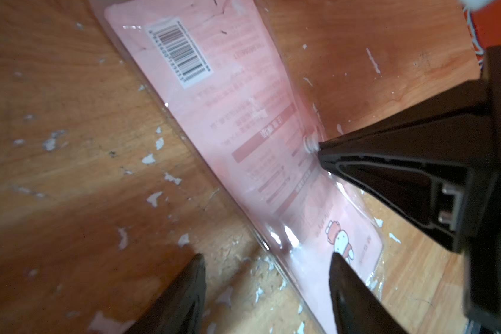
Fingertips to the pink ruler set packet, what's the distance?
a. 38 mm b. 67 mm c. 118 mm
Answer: c.
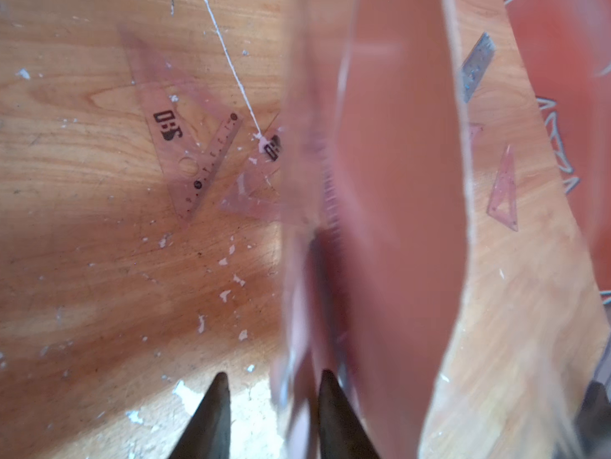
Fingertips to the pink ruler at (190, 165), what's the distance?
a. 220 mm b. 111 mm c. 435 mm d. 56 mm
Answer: b.
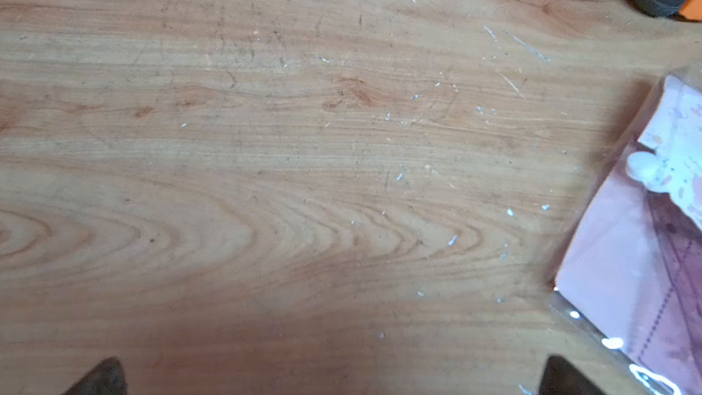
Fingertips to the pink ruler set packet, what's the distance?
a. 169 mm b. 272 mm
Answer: a.
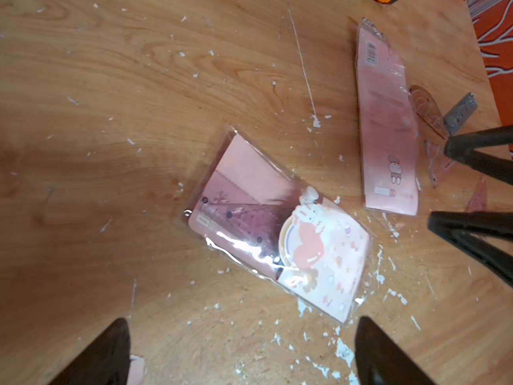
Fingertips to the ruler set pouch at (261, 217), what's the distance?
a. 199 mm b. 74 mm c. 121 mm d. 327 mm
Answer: c.
